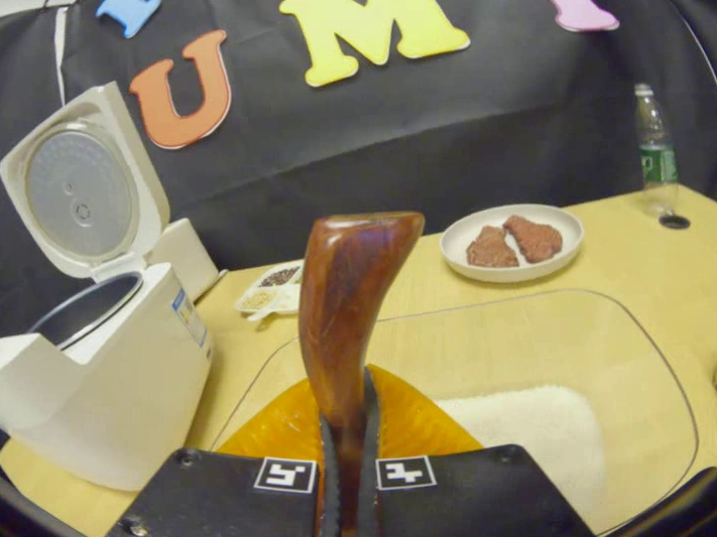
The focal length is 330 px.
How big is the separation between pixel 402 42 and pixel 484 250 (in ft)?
1.52

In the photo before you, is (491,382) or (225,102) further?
(225,102)

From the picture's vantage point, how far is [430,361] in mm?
282

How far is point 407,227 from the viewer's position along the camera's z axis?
0.260ft

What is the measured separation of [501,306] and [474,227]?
19.2cm

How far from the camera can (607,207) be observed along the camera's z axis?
17.49 inches

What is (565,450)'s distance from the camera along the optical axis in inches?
5.66

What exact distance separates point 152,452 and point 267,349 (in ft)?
0.72

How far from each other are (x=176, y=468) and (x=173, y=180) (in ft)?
2.51

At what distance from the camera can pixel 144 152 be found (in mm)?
258

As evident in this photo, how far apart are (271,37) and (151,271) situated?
58.6 cm

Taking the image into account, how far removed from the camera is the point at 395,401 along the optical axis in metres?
0.11

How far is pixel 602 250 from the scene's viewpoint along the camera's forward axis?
1.122ft

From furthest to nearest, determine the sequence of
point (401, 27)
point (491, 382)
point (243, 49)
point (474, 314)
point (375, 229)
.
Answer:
1. point (243, 49)
2. point (401, 27)
3. point (474, 314)
4. point (491, 382)
5. point (375, 229)

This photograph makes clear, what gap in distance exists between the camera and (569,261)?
332 mm

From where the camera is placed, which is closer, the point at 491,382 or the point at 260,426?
the point at 260,426

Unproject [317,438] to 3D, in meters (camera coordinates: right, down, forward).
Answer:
(-0.012, 0.060, 0.087)

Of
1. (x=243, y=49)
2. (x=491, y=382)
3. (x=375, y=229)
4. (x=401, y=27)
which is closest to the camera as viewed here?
(x=375, y=229)

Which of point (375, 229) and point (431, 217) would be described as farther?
point (431, 217)

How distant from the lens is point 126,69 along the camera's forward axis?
1.720ft

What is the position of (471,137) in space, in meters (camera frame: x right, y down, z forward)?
(0.216, -0.275, 0.540)

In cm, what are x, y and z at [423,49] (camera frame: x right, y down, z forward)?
(12.9, -46.1, 47.2)

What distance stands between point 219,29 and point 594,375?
90.2 centimetres
